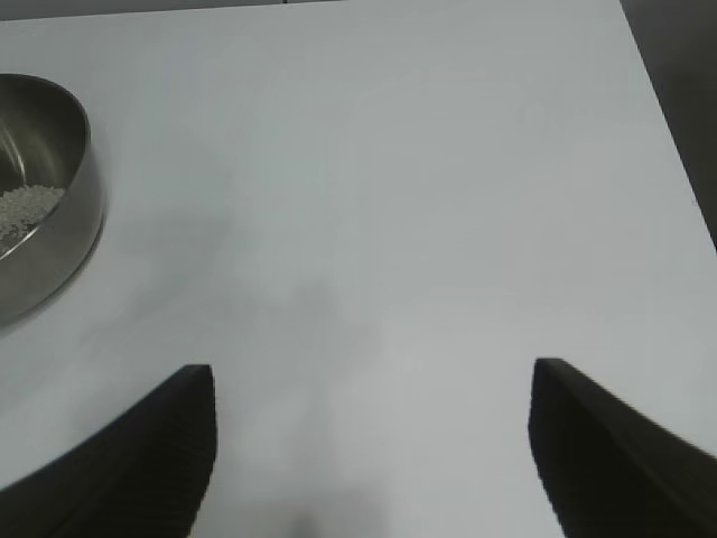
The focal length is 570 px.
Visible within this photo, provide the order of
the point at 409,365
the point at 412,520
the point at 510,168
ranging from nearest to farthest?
the point at 412,520
the point at 409,365
the point at 510,168

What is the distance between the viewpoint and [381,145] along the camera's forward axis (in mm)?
479

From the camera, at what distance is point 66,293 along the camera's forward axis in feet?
1.316

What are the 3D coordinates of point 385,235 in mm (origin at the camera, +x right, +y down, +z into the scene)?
(18, -15, 425)

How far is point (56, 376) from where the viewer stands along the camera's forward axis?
36.2 centimetres

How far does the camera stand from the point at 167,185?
18.17 inches

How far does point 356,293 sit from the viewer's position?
15.58 inches

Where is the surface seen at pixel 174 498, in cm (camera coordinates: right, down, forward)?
(-3.2, 4.1, 9.9)

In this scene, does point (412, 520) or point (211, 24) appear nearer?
point (412, 520)

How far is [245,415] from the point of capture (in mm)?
344

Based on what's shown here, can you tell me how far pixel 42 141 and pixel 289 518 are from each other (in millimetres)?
340

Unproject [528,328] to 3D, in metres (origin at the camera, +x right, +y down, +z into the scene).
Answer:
(0.108, 0.047, 0.375)

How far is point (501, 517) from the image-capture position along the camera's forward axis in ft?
1.006

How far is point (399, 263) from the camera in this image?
409 millimetres

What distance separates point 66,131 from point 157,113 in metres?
0.097

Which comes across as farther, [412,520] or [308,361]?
[308,361]

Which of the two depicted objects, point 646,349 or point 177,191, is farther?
point 177,191

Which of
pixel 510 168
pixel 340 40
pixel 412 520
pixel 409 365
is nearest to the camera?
pixel 412 520

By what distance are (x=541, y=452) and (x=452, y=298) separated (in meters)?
0.277

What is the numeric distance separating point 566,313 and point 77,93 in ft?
1.518

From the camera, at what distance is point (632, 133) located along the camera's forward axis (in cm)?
47.3

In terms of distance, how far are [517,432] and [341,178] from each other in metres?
0.232

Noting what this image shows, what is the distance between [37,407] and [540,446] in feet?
1.093
